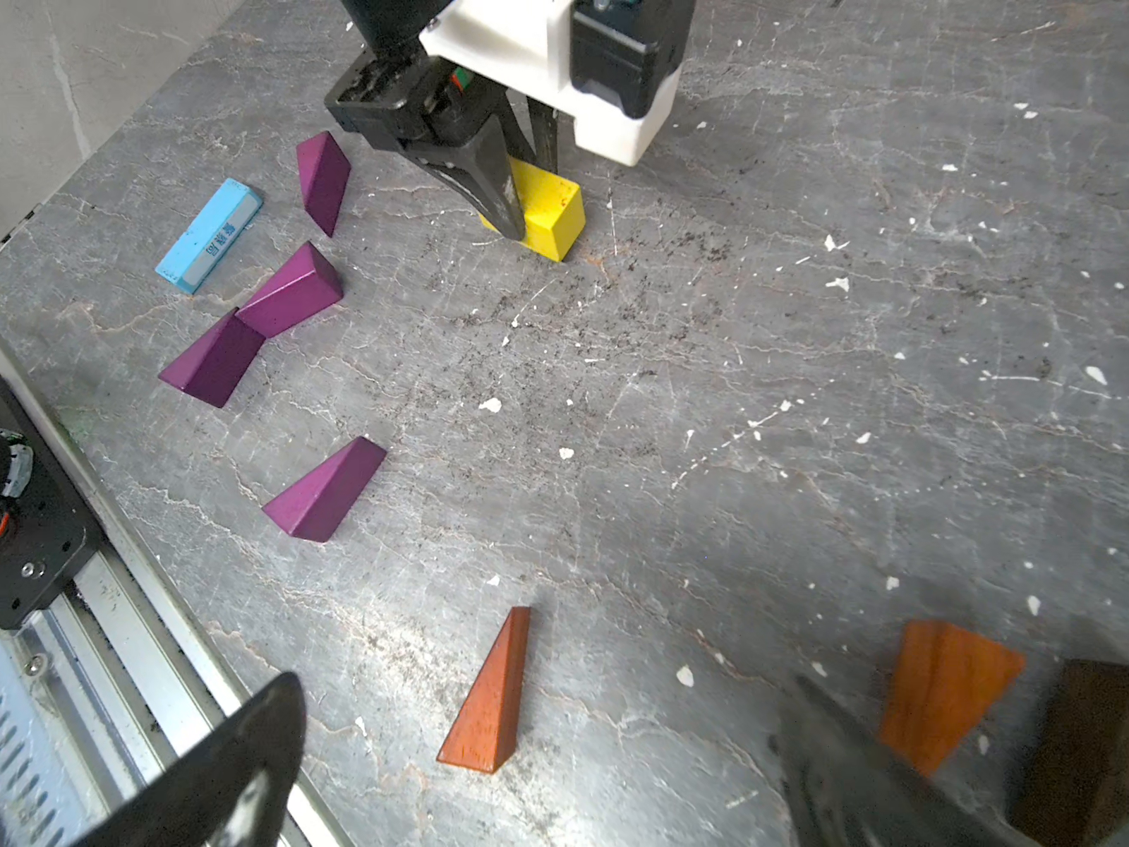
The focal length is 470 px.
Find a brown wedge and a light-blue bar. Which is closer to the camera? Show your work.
Brown wedge: pixel (1113, 748), depth ≈ 15.6 cm
Light-blue bar: pixel (210, 234), depth ≈ 34.6 cm
Comparison: 15.6 < 34.6
Closer to the camera: brown wedge
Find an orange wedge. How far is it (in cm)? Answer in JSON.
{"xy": [489, 697], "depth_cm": 19.7}
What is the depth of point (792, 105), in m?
0.298
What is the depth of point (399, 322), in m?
0.305
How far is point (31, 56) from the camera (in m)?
0.436
